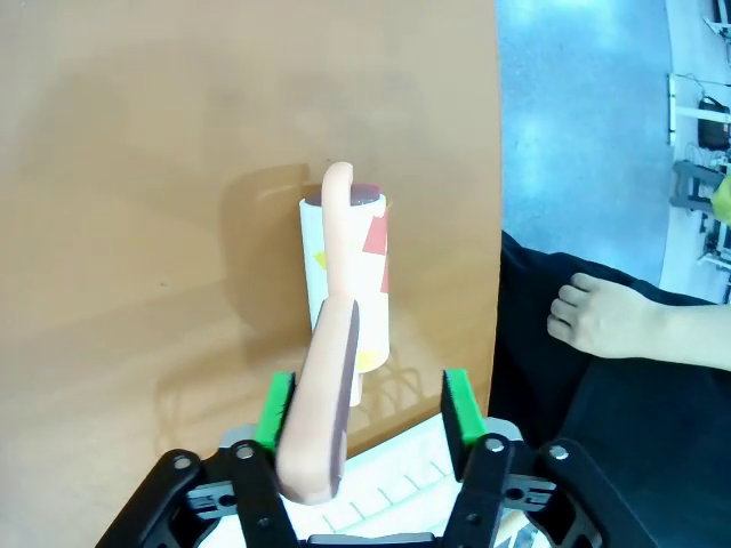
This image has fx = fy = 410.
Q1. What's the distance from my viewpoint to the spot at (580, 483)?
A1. 3.3 inches

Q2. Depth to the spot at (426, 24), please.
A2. 9.3 inches

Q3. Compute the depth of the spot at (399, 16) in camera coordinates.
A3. 8.8 inches

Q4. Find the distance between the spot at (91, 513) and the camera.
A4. 8.7 inches

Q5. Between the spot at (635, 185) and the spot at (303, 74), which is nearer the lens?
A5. the spot at (303, 74)

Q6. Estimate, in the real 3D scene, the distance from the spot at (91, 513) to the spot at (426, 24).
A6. 16.4 inches

